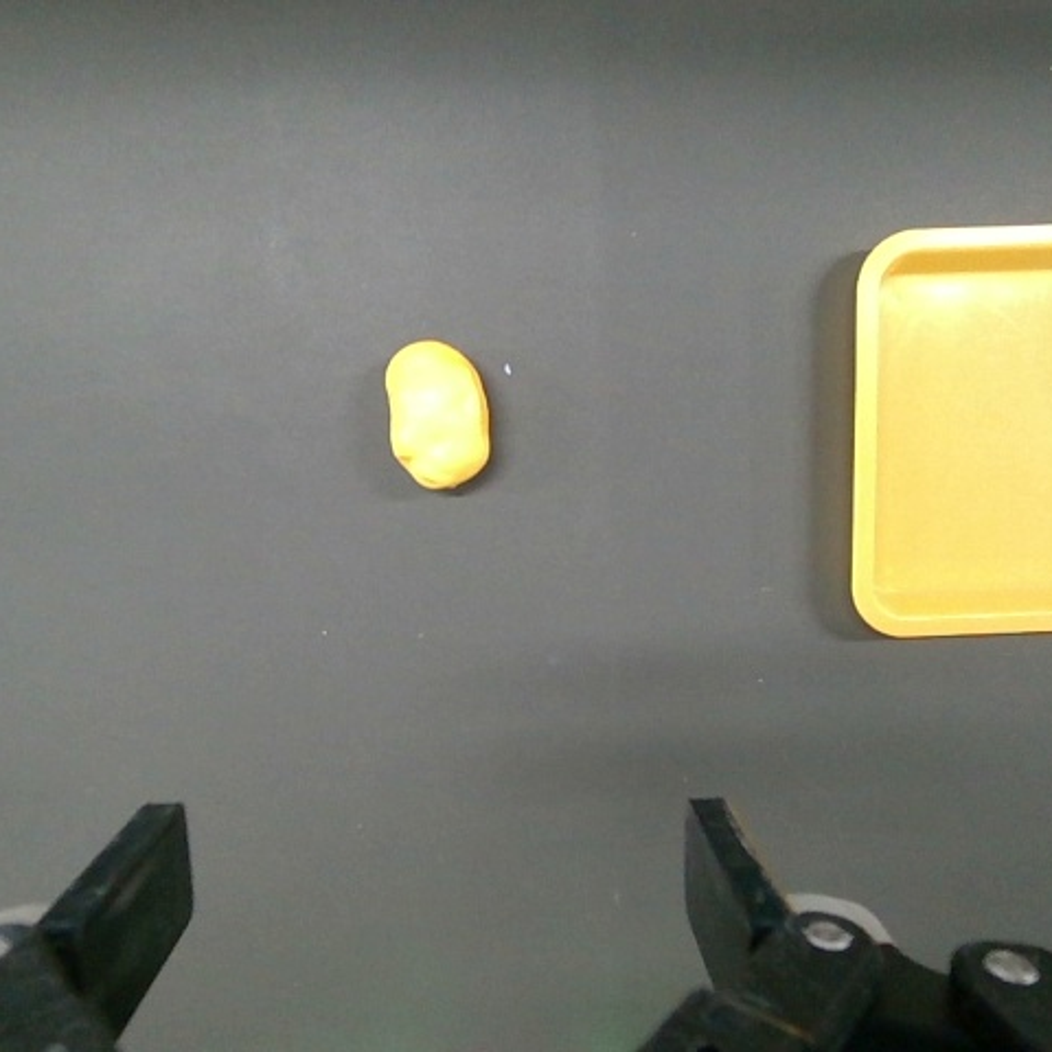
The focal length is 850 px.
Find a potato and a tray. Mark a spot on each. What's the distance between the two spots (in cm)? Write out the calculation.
Potato: pixel (437, 415), depth ≈ 52.7 cm
Tray: pixel (1022, 439), depth ≈ 57.2 cm
Difference across the image ≈ 39.4 cm
Depth difference = 57.2 - 52.7 = 4.5 cm
Straight-line distance = √(difference across the image² + depth difference²) = √(39.4² + 4.5²) = 39.7 cm
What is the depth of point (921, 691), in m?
0.60
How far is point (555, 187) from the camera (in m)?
0.56
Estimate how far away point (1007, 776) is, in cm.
60.7
